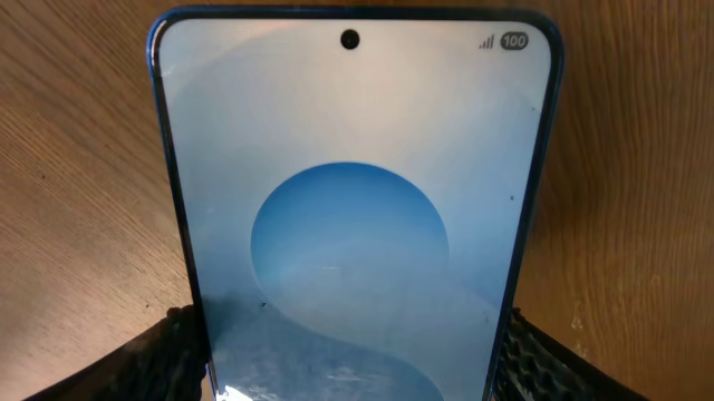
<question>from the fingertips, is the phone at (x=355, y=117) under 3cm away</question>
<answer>nope</answer>
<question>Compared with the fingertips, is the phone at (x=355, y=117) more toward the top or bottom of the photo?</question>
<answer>top</answer>
